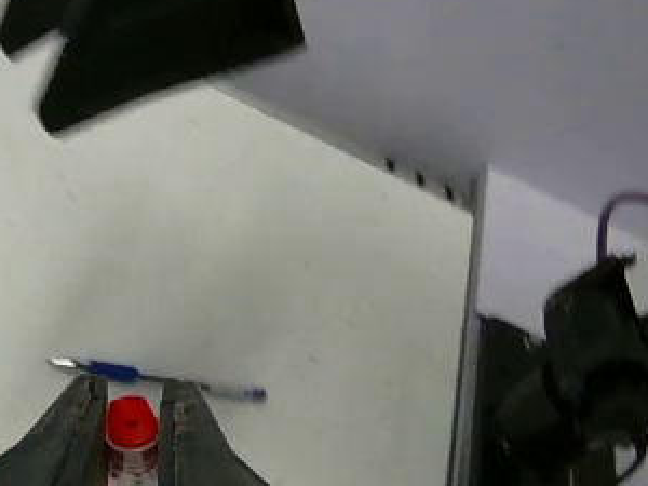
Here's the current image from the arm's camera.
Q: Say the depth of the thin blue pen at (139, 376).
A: 19.5 in
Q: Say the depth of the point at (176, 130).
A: 26.0 in
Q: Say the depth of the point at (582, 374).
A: 20.3 in
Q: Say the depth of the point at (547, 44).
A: 28.9 in
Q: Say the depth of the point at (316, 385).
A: 22.1 in
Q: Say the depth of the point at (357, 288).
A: 25.2 in
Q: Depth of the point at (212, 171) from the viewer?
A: 25.6 in
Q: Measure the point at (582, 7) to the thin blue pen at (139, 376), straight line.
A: 17.9 in
